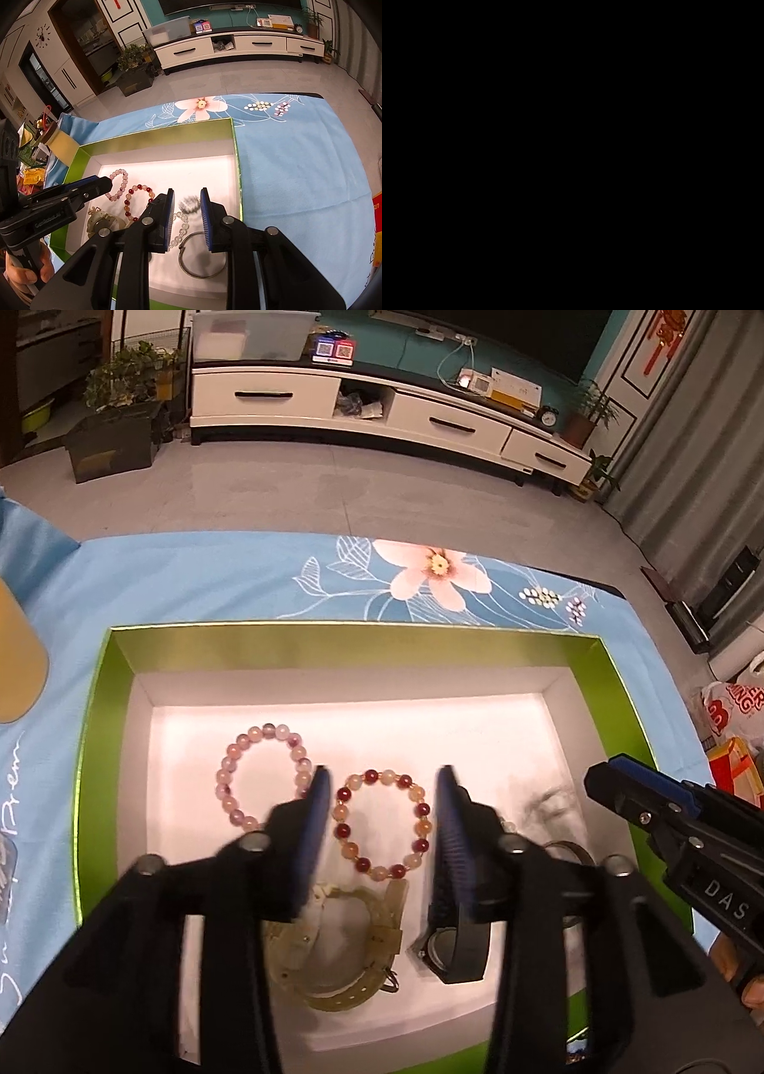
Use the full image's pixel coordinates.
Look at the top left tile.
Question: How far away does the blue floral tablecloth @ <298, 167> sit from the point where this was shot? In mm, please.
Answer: approximately 167 millimeters

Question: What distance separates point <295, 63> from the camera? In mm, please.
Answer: approximately 1102 millimeters

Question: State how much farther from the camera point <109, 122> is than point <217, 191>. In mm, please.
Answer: approximately 183 millimeters

